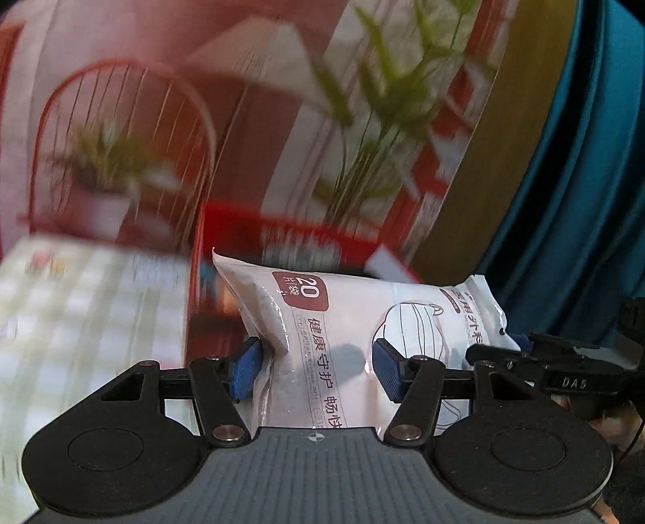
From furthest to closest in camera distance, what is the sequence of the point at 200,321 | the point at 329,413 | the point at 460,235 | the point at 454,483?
1. the point at 460,235
2. the point at 200,321
3. the point at 329,413
4. the point at 454,483

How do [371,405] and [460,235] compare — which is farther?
[460,235]

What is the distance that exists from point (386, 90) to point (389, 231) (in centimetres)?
32.1

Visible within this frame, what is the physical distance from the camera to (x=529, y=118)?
60.7 cm

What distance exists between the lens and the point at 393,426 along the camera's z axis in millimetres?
62

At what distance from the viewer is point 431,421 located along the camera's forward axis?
6.3cm

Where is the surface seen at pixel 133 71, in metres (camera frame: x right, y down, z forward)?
(-0.313, -0.344, 0.358)

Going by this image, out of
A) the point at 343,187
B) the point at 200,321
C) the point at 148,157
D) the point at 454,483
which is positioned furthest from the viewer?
the point at 343,187

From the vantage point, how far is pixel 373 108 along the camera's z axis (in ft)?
1.71

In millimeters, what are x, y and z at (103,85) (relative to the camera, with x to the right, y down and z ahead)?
(-375, -330, 351)

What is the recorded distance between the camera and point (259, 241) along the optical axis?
444mm

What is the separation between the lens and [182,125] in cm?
43.6

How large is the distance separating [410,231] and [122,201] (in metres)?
0.62

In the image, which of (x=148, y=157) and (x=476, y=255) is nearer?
(x=148, y=157)

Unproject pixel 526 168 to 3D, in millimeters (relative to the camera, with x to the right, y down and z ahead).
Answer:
(610, -301, 681)

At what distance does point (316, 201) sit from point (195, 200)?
0.811ft

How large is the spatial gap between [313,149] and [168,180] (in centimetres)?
27.8

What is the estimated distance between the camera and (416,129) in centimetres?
56.1

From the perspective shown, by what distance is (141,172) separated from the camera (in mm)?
456

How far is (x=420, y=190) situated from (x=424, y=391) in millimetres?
642

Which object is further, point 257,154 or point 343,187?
point 343,187

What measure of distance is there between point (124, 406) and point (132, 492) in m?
0.03

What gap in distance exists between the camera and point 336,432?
0.198ft
